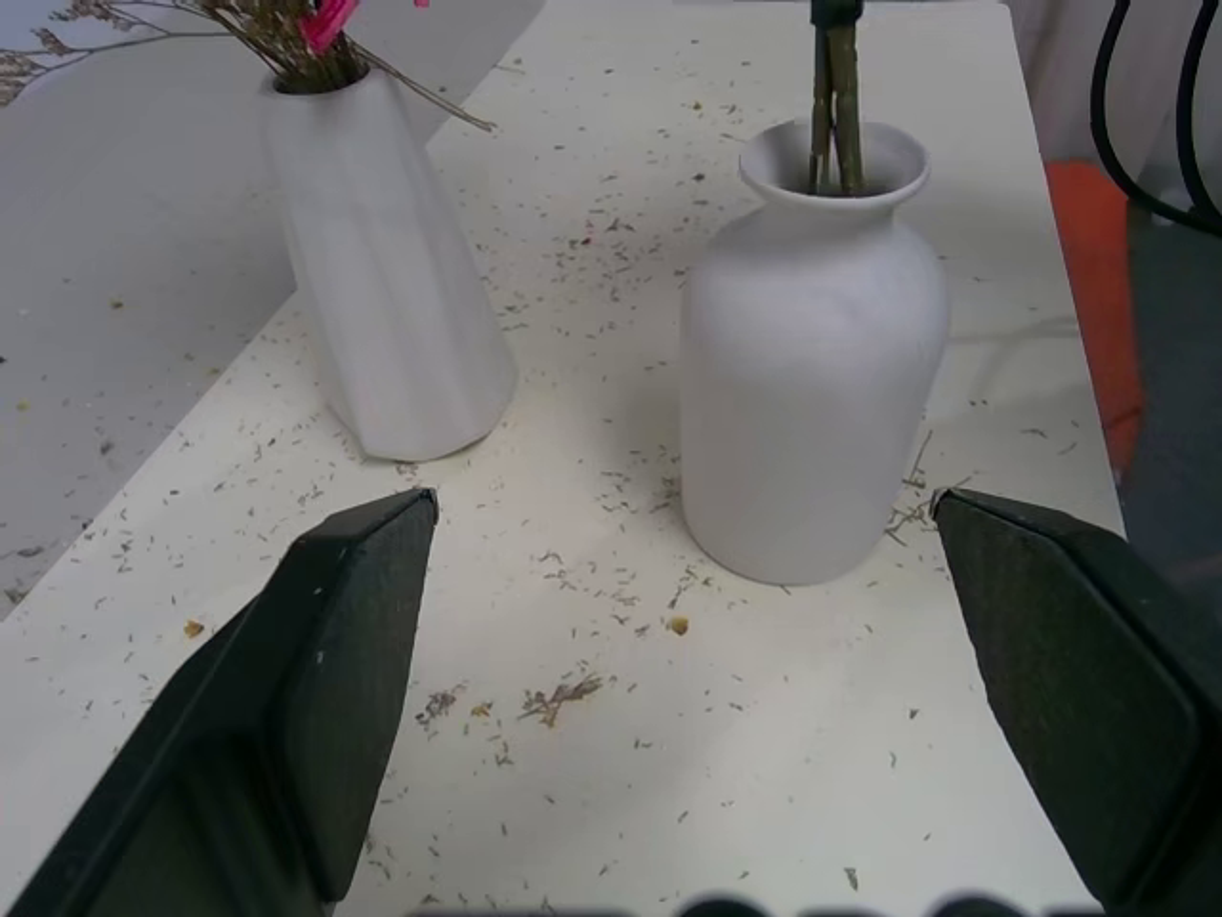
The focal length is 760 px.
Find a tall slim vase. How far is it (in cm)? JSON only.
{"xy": [380, 287], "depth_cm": 23.7}
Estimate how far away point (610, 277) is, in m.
0.364
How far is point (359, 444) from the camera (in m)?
0.282
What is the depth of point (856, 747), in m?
0.201
